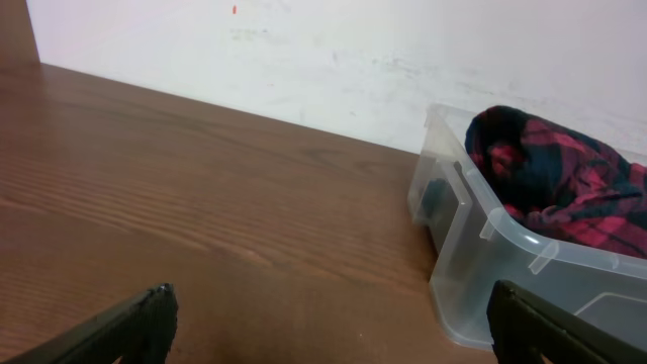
end effector approach distance the dark cloth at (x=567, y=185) - 14.1 cm
TCP lateral offset to the dark cloth - right by 17.6 cm
